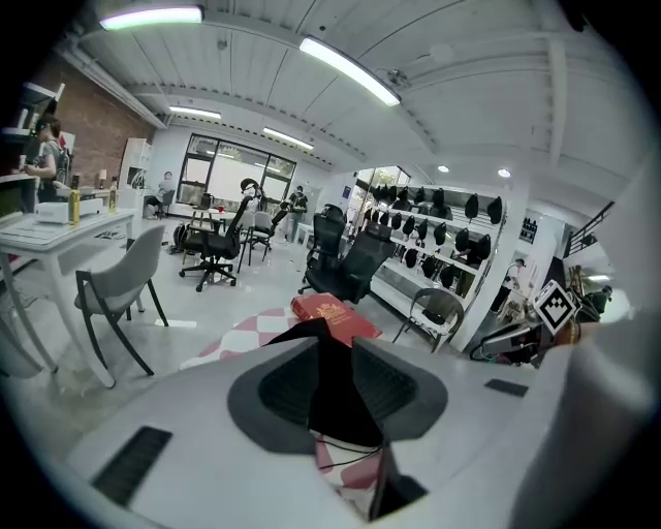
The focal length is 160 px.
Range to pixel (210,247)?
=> 1.26 meters
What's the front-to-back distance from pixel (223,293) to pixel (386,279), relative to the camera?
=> 1.61 meters
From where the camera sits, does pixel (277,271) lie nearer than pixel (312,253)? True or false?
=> false
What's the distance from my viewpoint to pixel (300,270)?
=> 2.70 meters
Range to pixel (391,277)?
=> 2.93 meters
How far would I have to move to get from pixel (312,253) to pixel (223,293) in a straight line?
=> 1.09 meters
